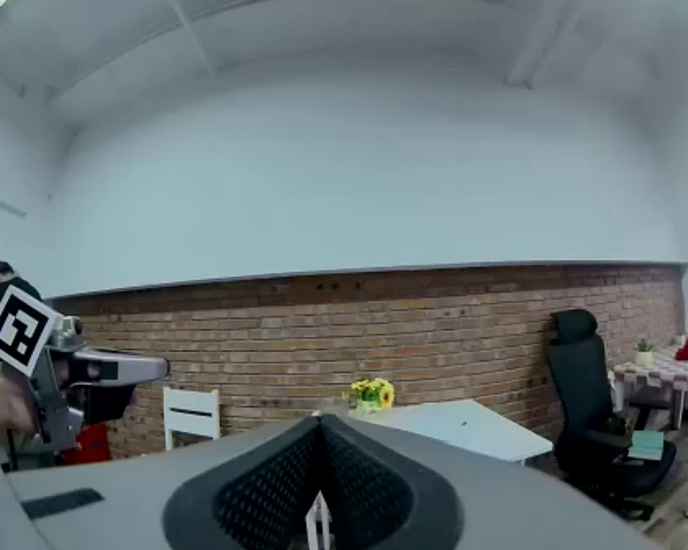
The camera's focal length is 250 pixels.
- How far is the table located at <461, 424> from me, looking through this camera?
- 0.80 metres
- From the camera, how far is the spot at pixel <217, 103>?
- 1.34 metres
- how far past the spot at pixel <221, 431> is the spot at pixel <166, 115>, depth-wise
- 0.28 metres
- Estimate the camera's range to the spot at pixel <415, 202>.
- 1.18 metres
